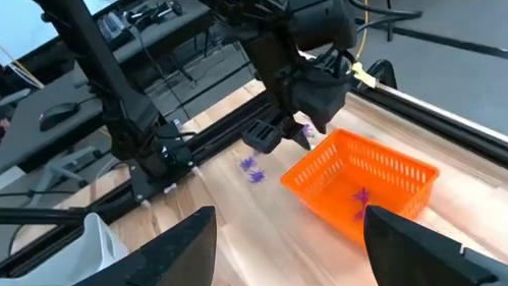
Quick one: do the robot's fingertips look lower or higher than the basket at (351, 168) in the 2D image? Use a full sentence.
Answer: In the 2D image, the robot's fingertips appear lower than the basket at (351, 168).
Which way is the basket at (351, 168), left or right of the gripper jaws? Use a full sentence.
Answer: To line up with the basket at (351, 168), the gripper must shift right.
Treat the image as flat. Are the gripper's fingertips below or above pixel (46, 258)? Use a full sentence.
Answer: The gripper's fingertips appear above pixel (46, 258) in the image.
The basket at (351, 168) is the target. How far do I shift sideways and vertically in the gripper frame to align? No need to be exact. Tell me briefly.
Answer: Move the gripper 0.11m right and 0.11m down.
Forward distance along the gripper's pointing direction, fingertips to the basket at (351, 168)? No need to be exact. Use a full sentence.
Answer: For the fingertips to be even with the basket at (351, 168), the arm must advance 0.33m.
